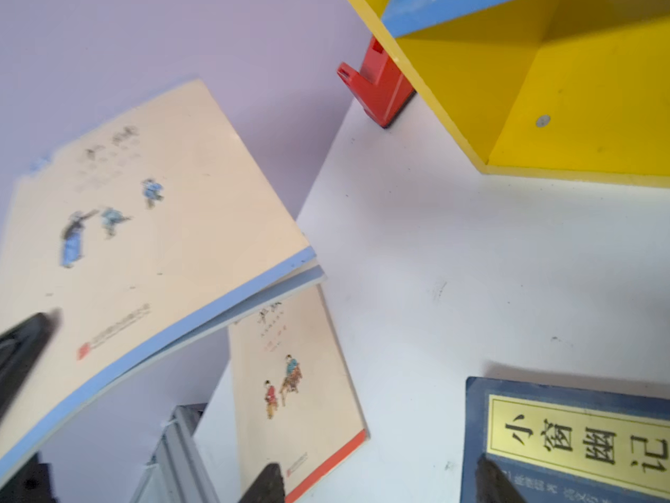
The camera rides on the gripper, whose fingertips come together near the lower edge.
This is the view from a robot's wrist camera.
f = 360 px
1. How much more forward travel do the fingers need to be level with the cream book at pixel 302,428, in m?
It's 0.177 metres.
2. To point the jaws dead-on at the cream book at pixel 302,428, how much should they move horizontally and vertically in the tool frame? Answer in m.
To center the cream book at pixel 302,428 on the tool axis, the gripper moves 0.070 metres to the left and 0.176 metres down.
